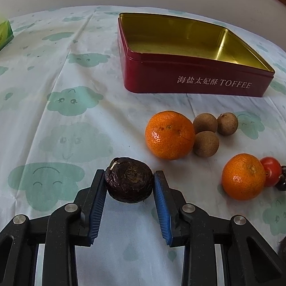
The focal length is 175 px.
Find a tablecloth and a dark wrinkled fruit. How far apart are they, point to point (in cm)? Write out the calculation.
Tablecloth: at (14, 122), depth ≈ 16.4 cm
Dark wrinkled fruit: at (130, 183), depth ≈ 10.3 cm
Gap in the image plane ≈ 13.4 cm
Depth gap = 16.4 - 10.3 = 6.1 cm
Total distance = √(gap in the image plane² + depth gap²) = √(13.4² + 6.1²) = 14.7 cm
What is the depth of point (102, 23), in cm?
35.2
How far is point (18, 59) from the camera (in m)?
0.25
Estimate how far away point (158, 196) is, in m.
0.09
